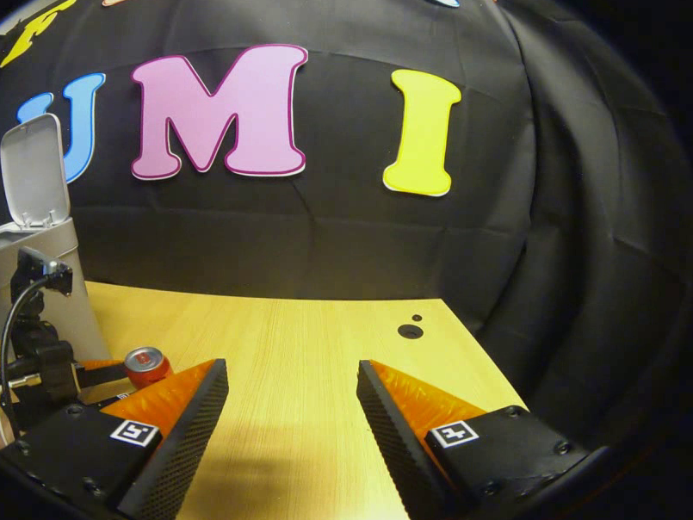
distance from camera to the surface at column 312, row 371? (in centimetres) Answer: Roughly 41.2 centimetres.
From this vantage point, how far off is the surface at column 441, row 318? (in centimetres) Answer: Roughly 61.9 centimetres.
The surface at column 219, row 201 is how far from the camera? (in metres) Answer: Roughly 0.469 metres.
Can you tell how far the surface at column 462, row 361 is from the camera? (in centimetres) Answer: Roughly 47.2 centimetres.
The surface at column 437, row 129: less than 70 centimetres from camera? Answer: Yes.
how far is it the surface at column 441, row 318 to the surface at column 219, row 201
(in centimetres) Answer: Roughly 56.7 centimetres.
